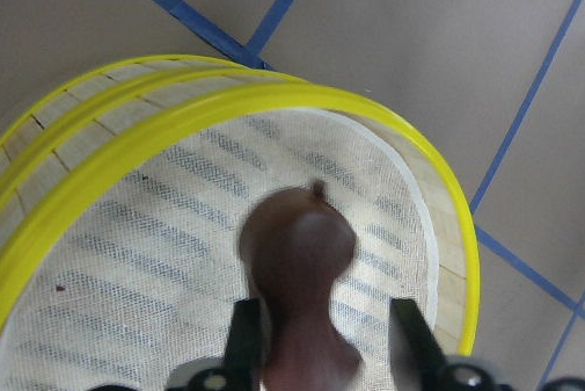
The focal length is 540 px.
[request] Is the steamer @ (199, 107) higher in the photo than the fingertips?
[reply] yes
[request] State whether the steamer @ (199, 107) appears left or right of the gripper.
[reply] left
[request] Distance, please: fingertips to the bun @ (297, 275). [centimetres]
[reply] 2.0
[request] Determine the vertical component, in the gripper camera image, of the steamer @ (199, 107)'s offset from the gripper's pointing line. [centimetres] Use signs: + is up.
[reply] 6.6
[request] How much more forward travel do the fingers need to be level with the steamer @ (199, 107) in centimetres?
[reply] 1.9
